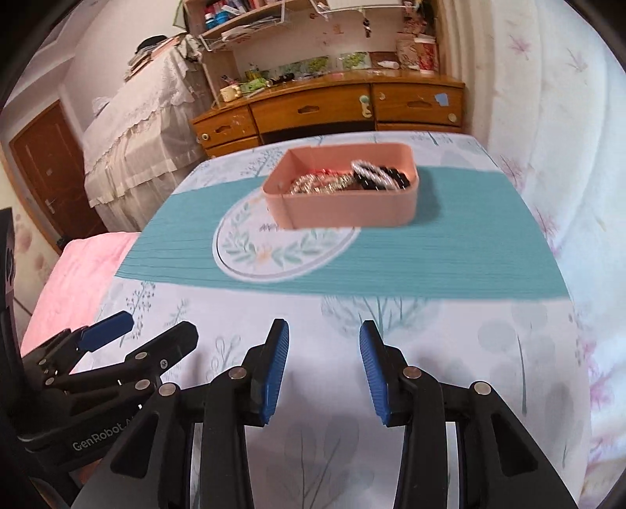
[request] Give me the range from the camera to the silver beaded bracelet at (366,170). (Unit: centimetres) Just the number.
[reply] 25.1
